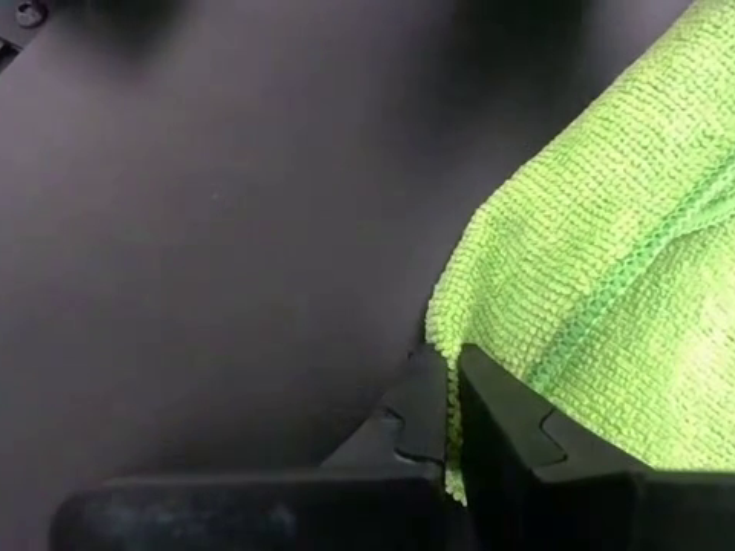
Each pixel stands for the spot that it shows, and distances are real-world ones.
[request] Estimate the distance that separates pixel x=343, y=363 and pixel x=118, y=176.
[reply] About 3 in
[request] How much distance separates the camera from pixel x=155, y=314?
[reply] About 5 in
[request] What's the depth to pixel x=65, y=299?
[reply] About 5 in
